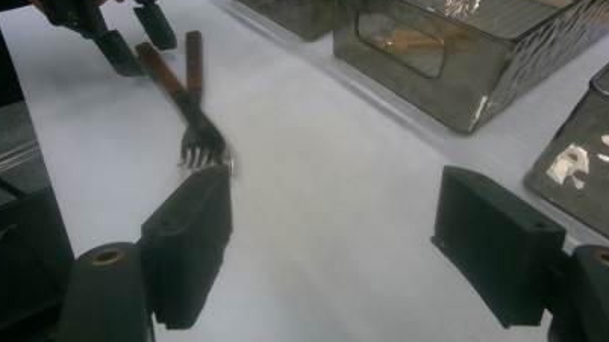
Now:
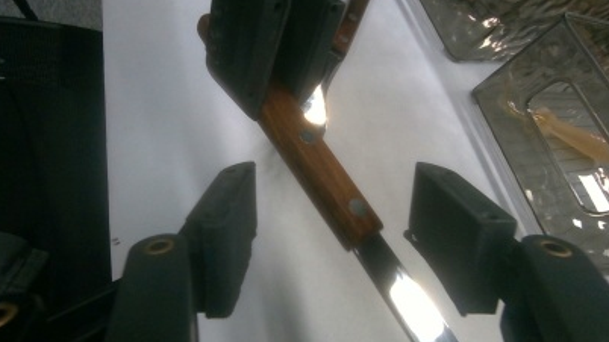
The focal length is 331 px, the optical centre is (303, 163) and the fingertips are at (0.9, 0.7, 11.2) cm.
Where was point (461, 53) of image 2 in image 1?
[312, 32]
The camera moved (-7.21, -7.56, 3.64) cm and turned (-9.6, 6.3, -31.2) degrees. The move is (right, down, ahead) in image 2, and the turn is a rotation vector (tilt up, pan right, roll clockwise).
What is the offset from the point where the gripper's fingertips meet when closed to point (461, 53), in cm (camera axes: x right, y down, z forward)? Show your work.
In image 1: (312, 32)
Lens distortion: small
With the camera's turn undone = (312, 32) rotated by (9.6, -6.3, 31.2) degrees = (364, -17)
Shift in x = 364 − 461 = -97 px
Pixels from centre = 364 − 303 = 61 px
Depth = (focal length × move right − pixels from centre × move ahead) ÷ shift = (331 × (-7.21) − 61 × 3.64) ÷ (-97) = (-2386.51 − 222.04) ÷ (-97) = -2608.55 ÷ (-97) = 26.9 cm
Right of the camera = (x − centre x) × depth ÷ focal length = (461 − 303) × 26.9 ÷ 331 = 12.8 cm
Down from the camera = (y − centre y) × depth ÷ focal length = (53 − 163) × 26.9 ÷ 331 = -8.9 cm
From the fingertips = (right, down, depth) − fingertips = (12.8, -8.9, 26.9) − (0.9, 0.7, 11.2) = (11.9, -9.6, 15.7) cm
Between the fingers? no
